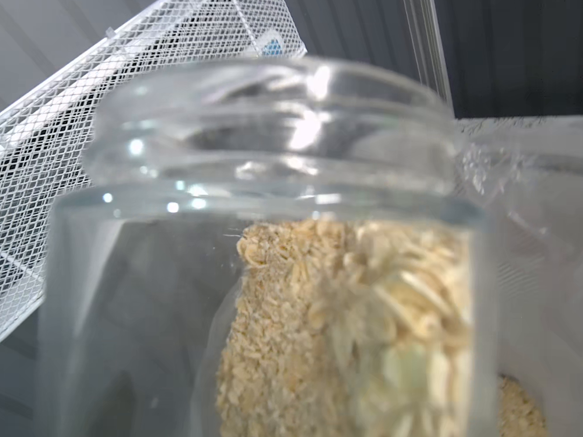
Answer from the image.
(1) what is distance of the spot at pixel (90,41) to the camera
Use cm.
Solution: 28 centimeters
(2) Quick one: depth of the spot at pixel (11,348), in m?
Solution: 0.30 meters
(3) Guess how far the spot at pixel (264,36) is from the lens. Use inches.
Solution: 12 inches
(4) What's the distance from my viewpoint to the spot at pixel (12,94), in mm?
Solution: 252 millimeters
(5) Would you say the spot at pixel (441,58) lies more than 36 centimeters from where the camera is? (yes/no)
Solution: yes
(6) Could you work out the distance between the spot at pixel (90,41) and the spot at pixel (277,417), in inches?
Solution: 14 inches
